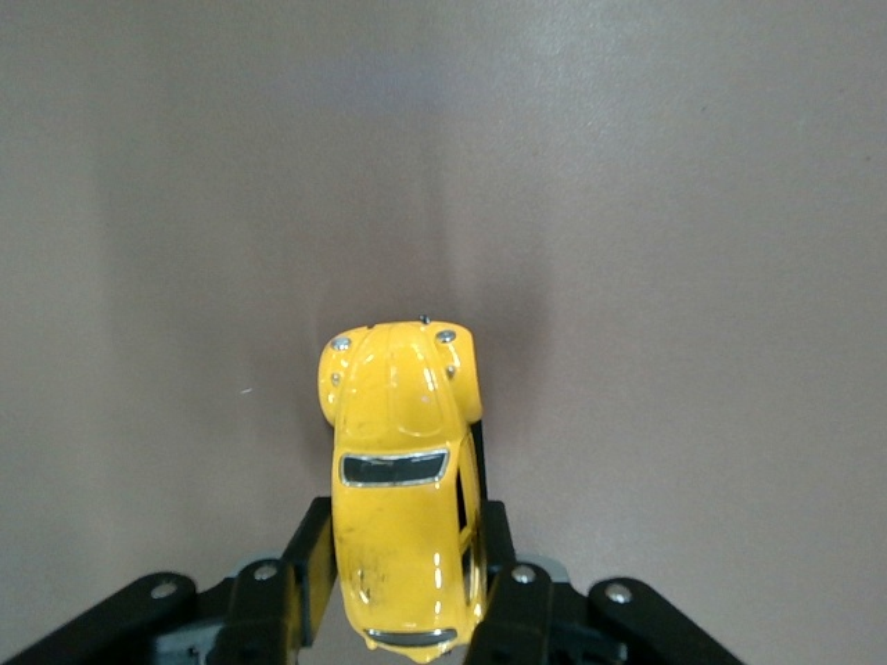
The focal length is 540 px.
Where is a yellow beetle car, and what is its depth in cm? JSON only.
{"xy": [398, 391], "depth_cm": 14.1}
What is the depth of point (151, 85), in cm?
16.5
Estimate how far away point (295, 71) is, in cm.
16.3
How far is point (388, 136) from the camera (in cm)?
16.5
